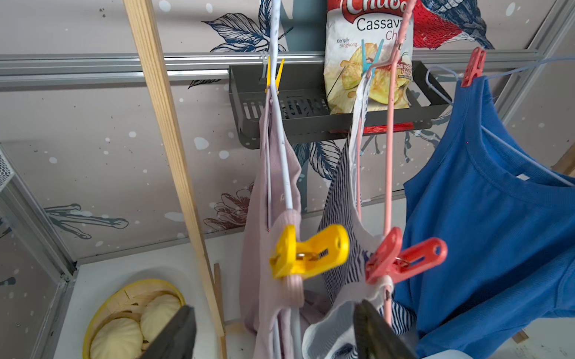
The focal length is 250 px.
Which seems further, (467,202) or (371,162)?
(371,162)

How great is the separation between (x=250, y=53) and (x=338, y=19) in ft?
0.519

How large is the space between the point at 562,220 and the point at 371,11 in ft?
1.228

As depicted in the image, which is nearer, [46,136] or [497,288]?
[497,288]

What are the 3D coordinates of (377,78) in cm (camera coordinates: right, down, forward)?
(15.5, -16.6, 44.4)

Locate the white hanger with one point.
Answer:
(276, 13)

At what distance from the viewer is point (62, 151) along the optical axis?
0.439 m

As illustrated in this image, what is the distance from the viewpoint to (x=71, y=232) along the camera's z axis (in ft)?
1.767

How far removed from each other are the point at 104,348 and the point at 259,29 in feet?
1.881

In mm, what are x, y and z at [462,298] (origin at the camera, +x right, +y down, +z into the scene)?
(275, 177, 420)

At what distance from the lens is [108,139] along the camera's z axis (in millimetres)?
459

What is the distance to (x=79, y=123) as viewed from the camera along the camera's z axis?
1.387ft

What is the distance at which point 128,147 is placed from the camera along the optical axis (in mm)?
485

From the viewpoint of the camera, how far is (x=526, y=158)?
34.5 centimetres

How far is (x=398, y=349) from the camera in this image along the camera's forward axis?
0.072 metres

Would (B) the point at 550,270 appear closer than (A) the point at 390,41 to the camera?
Yes

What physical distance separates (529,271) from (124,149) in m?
0.686

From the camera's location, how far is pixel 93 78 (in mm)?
362
